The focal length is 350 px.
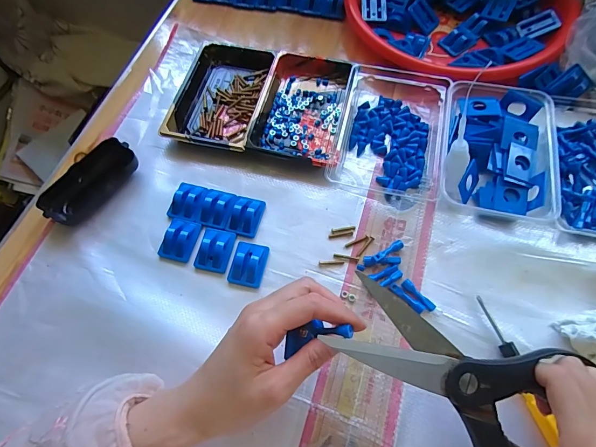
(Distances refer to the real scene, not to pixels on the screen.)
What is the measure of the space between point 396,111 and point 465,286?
22.6cm

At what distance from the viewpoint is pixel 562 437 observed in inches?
8.73

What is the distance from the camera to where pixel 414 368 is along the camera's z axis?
0.24 metres

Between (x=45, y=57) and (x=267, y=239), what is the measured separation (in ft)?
3.46

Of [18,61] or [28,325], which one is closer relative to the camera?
[28,325]

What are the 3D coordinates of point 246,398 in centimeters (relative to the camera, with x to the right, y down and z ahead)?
(-3.4, 11.5, 23.3)

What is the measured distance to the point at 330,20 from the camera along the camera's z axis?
1.711ft

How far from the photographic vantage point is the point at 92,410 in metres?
0.25

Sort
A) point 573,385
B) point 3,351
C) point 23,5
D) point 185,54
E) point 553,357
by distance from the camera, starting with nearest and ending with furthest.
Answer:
point 573,385, point 553,357, point 3,351, point 185,54, point 23,5

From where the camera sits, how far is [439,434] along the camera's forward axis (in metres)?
0.29

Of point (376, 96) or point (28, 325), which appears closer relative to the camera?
point (28, 325)

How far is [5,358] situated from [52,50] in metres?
1.02

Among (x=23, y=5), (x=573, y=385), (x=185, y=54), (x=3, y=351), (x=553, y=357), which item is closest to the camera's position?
(x=573, y=385)

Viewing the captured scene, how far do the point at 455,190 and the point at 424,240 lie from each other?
2.44 inches

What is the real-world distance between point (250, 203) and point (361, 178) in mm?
132

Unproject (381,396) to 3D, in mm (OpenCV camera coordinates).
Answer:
(73, 152, 309)

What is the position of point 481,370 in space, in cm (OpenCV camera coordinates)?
(12.8, 10.2, 24.4)

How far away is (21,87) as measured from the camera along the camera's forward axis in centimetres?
99.6

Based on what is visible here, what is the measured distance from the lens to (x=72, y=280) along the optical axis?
36.4cm

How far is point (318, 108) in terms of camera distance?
1.469 feet

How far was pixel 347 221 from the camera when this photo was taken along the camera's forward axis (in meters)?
0.38

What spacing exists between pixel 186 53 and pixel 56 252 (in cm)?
32.0

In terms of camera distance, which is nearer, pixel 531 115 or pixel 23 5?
pixel 531 115
